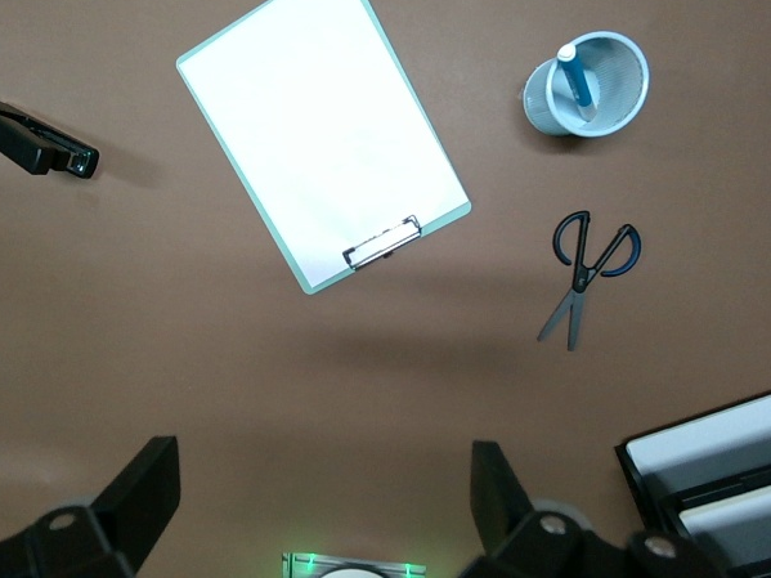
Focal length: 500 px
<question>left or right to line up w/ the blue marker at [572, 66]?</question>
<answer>right</answer>
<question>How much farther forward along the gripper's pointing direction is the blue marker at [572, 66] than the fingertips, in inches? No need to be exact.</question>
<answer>12</answer>
